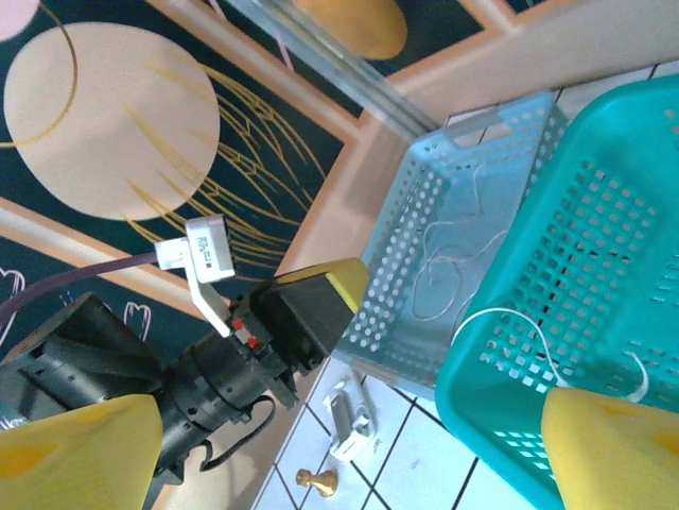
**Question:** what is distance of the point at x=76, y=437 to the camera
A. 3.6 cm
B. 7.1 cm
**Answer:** B

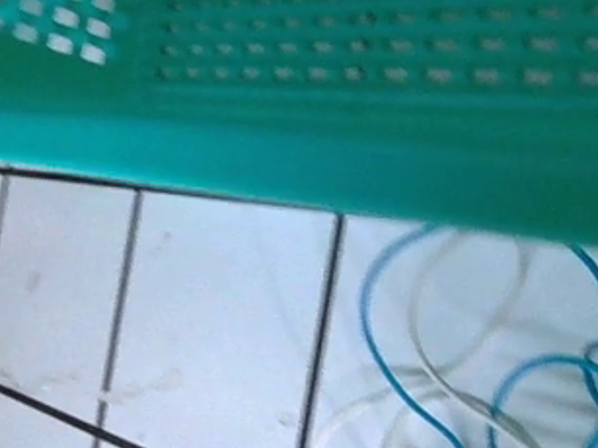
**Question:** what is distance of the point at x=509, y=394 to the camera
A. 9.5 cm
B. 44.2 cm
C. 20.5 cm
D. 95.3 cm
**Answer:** C

